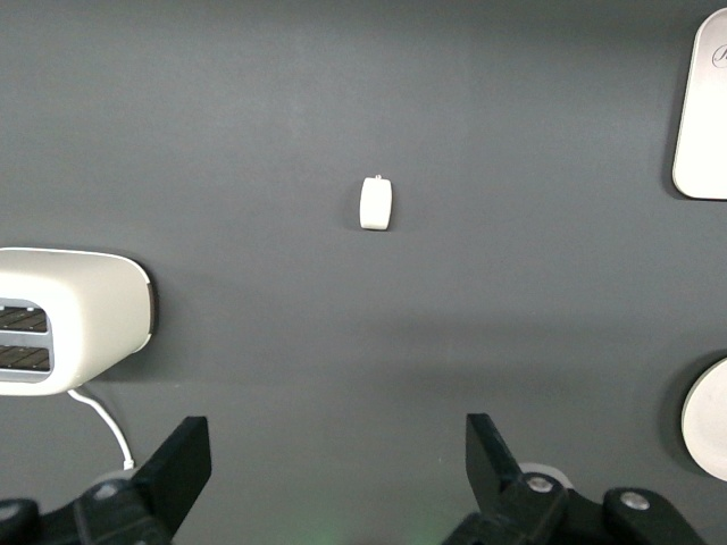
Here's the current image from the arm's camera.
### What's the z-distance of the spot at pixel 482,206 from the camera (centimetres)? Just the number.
56.9

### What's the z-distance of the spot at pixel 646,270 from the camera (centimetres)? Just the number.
58.2

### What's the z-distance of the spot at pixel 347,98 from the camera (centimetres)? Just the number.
54.8

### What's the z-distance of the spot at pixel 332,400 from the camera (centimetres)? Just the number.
61.9

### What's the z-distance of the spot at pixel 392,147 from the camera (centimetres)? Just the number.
55.8

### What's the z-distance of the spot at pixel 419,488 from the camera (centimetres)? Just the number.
64.3

